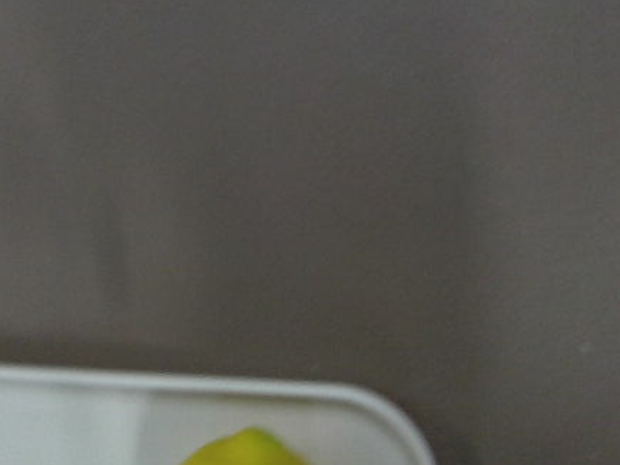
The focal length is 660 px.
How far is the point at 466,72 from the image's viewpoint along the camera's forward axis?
0.704 feet

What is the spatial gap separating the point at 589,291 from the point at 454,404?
58mm

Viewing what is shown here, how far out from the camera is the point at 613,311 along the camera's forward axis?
0.720ft

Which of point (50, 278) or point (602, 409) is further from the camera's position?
point (50, 278)

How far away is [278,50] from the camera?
222mm

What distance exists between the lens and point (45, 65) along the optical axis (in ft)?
0.772

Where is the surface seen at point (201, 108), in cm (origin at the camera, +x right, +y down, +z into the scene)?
(-3.8, -4.4, 22.9)

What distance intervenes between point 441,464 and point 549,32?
148mm

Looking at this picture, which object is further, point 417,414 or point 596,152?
point 417,414

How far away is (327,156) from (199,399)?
0.327 feet

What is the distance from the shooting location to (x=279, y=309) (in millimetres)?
236

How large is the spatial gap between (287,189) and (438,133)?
2.13 inches

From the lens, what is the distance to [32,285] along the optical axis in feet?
0.816

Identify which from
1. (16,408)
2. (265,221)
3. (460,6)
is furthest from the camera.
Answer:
(16,408)

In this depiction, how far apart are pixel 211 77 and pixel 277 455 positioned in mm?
128

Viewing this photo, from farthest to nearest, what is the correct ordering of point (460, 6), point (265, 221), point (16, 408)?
1. point (16, 408)
2. point (265, 221)
3. point (460, 6)

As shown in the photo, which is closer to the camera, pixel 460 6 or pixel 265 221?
pixel 460 6

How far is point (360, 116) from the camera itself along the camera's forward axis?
0.728 ft

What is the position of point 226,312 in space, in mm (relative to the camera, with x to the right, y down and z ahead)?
(-30, 29, 239)

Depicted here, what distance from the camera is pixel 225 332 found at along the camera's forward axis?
0.787ft

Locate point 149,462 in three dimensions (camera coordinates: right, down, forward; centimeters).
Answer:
(-6.0, 8.6, 24.9)

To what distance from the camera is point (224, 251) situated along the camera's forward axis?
23.6cm

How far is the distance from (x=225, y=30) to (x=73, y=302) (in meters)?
0.116
